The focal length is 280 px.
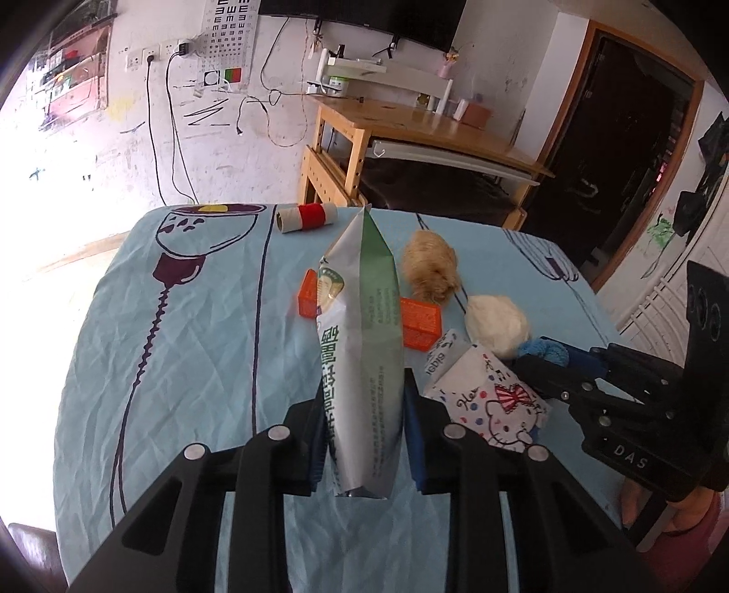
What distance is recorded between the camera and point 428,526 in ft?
0.36

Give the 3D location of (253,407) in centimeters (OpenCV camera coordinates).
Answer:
(-6.1, 5.2, 13.6)

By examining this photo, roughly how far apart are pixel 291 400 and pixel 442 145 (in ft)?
3.18

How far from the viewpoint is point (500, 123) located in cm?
148.1

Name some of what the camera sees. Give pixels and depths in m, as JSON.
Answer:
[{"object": "green snack bag", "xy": [363, 346], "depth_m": 0.103}, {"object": "table", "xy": [183, 366], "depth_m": 0.140}, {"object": "orange box", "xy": [417, 322], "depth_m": 0.171}]

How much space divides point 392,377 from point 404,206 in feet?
3.08

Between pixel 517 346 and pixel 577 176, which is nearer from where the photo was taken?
pixel 517 346

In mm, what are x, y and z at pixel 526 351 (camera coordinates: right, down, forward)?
(102, 26, 157)

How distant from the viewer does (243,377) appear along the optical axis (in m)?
0.15

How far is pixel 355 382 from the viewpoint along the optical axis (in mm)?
93

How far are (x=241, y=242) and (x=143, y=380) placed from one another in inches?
5.37

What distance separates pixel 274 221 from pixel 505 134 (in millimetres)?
2108

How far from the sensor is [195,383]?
5.33 inches

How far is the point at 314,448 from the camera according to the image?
7.7 centimetres

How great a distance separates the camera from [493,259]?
28.6cm

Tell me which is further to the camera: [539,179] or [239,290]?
[539,179]

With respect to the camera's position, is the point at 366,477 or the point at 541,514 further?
the point at 366,477

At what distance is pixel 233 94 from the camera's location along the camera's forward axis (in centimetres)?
87.3
